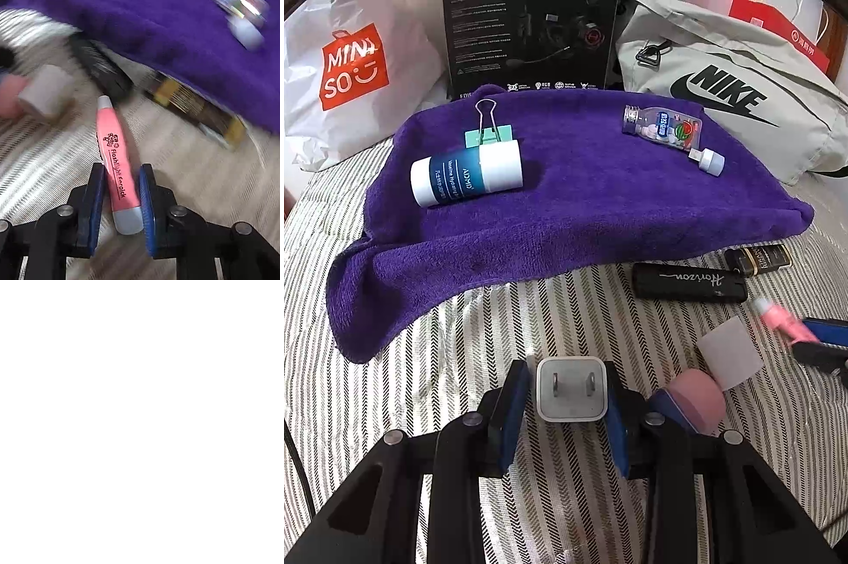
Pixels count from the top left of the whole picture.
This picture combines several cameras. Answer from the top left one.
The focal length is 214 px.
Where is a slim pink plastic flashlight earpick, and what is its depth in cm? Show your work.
Position in the image: (117, 157)
Opposite edges: (105, 167), (129, 162)
Size in pixels = sqrt((129 - 105)^2 + (167 - 162)^2) = 25 px
Physical size: about 1.4 cm
Depth = focal length * physical size / size in pixels = 214 * 1.4 / 25 = 12.0 cm
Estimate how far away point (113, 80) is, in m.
0.15
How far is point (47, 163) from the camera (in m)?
0.13
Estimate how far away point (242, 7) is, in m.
0.18
